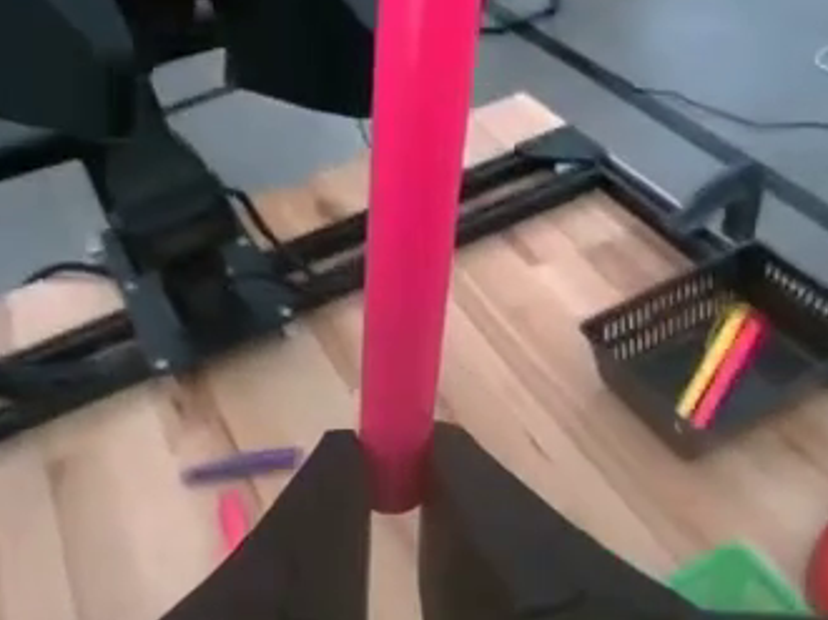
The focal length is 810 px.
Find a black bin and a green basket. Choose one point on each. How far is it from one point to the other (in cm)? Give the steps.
Black bin: pixel (651, 332), depth ~ 57.4 cm
Green basket: pixel (728, 581), depth ~ 42.0 cm
Gap across the image ~ 13.0 cm
Depth gap = 57.4 - 42.0 = 15.4 cm
Distance = sqrt(gap across the image**2 + depth gap**2) = sqrt(13.0**2 + 15.4**2) = 20.2 cm
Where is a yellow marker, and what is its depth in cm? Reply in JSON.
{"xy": [733, 317], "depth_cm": 58.1}
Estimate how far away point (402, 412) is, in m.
0.098
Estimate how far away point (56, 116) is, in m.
0.111
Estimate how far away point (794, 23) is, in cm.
247.3
